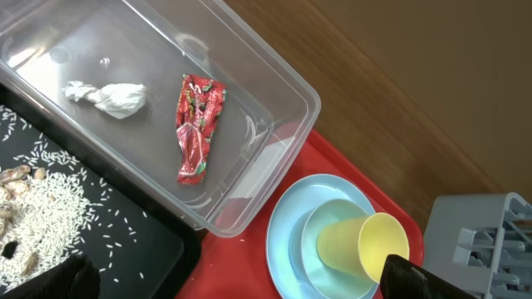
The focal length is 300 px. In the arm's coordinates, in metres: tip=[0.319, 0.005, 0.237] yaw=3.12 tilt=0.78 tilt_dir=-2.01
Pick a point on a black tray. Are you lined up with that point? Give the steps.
Black tray: pixel (161, 256)
Spot straight below the gripper: (152, 247)
Error right in the image ≈ 0.009 m
Error up in the image ≈ -0.009 m
Image right, in the arm's axes = (cos(yaw), sin(yaw)) = (cos(3.12), sin(3.12)) = (-1.000, 0.022)
Image up, in the arm's axes = (-sin(yaw), cos(yaw)) = (-0.022, -1.000)
Move = error right × image right + error up × image up = 0.009 × (-1.000, 0.022) + (-0.009) × (-0.022, -1.000) = (-0.009, 0.009) m
Target = tip + move = (0.319, 0.005) + (-0.009, 0.009) = (0.310, 0.014) m
Length of the move = √((-0.009)² + 0.009²) = 0.013 m
Lined up (within 0.02 m)? 0.013 < 0.02, so yes
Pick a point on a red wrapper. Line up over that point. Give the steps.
Red wrapper: pixel (201, 99)
Spot straight below the gripper: (152, 247)
Error right in the image ≈ 0.042 m
Error up in the image ≈ 0.174 m
Image right, in the arm's axes = (cos(yaw), sin(yaw)) = (cos(3.12), sin(3.12)) = (-1.000, 0.022)
Image up, in the arm's axes = (-sin(yaw), cos(yaw)) = (-0.022, -1.000)
Move = error right × image right + error up × image up = 0.042 × (-1.000, 0.022) + 0.174 × (-0.022, -1.000) = (-0.046, -0.173) m
Target = tip + move = (0.319, 0.005) + (-0.046, -0.173) = (0.273, -0.168) m
Length of the move = √((-0.046)² + (-0.173)²) = 0.179 m
Lined up before the move (within 0.02 m)? 0.179 ≥ 0.02, so no
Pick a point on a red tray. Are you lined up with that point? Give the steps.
Red tray: pixel (228, 297)
Spot straight below the gripper: (152, 247)
Error right in the image ≈ 0.087 m
Error up in the image ≈ -0.055 m
Image right, in the arm's axes = (cos(yaw), sin(yaw)) = (cos(3.12), sin(3.12)) = (-1.000, 0.022)
Image up, in the arm's axes = (-sin(yaw), cos(yaw)) = (-0.022, -1.000)
Move = error right × image right + error up × image up = 0.087 × (-1.000, 0.022) + (-0.055) × (-0.022, -1.000) = (-0.086, 0.057) m
Target = tip + move = (0.319, 0.005) + (-0.086, 0.057) = (0.233, 0.062) m
Length of the move = √((-0.086)² + 0.057²) = 0.103 m
Lined up (within 0.02 m)? 0.103 ≥ 0.02, so no
